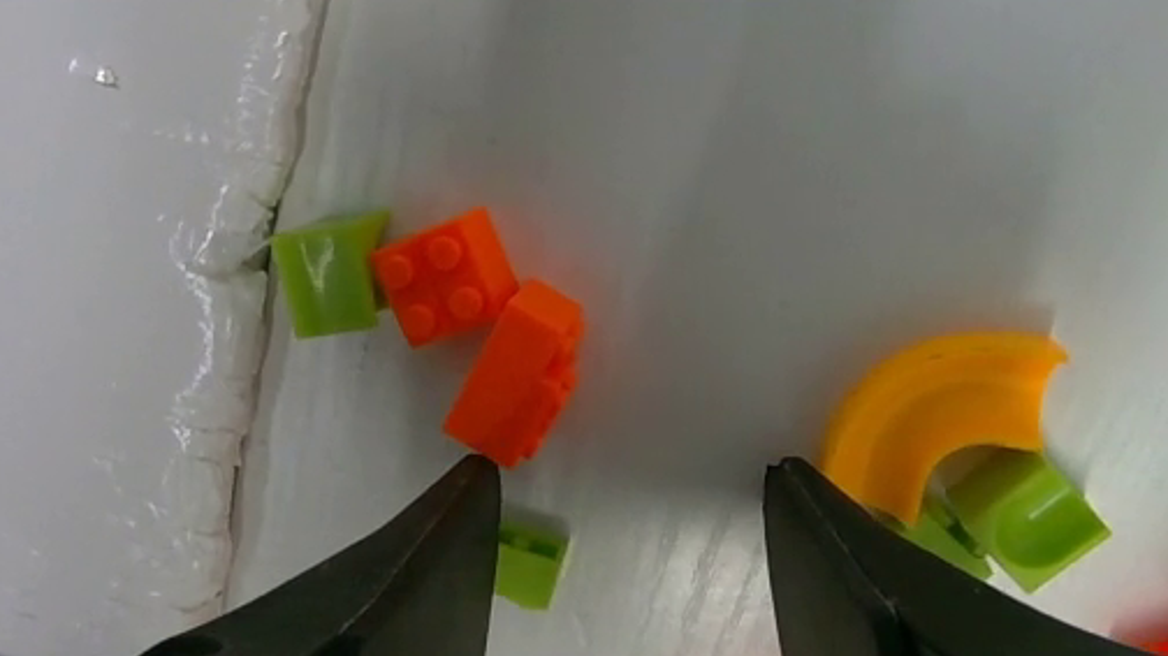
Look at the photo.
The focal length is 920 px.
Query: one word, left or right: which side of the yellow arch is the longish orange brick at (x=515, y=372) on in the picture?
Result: Left
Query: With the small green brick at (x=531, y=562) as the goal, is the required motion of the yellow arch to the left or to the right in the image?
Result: Left
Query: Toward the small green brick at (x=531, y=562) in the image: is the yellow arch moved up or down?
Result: Down
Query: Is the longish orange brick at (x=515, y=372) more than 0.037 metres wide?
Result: Nope
